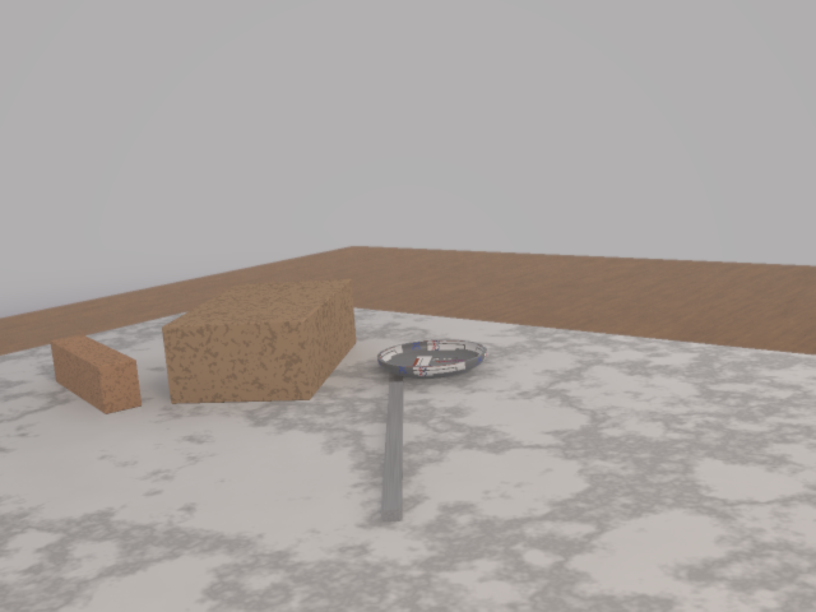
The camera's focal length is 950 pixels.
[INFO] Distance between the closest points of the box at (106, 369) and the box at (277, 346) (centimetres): 2.2 centimetres
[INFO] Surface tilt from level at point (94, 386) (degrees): 89 degrees
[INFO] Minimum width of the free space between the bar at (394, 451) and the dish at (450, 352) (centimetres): 1.5 centimetres
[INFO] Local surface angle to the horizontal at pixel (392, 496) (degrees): 0 degrees
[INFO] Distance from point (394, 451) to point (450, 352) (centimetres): 24.4 centimetres
